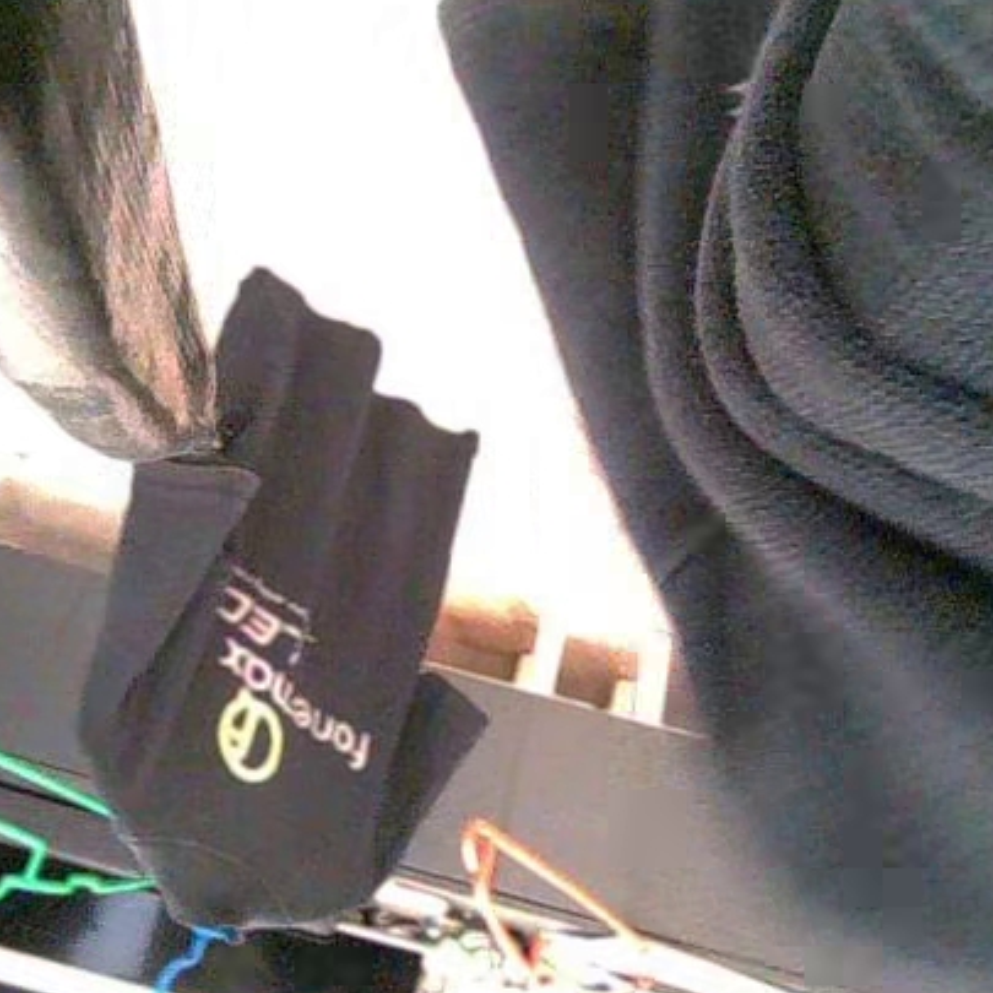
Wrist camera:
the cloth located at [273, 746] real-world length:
56.5 centimetres.
